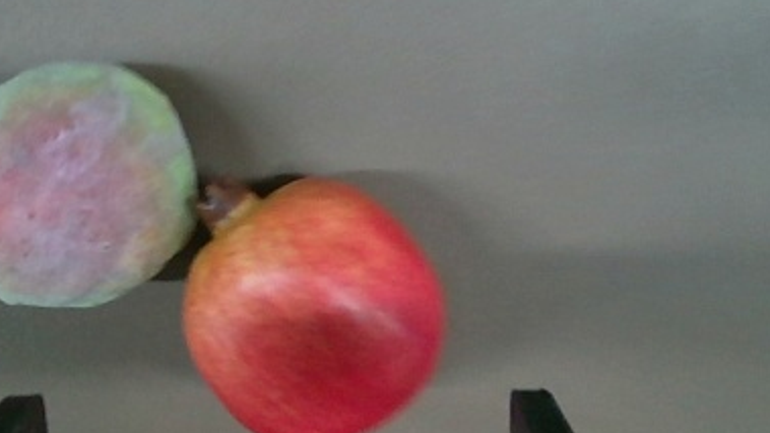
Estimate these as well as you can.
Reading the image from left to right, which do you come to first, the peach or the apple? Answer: the peach
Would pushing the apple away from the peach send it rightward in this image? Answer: yes
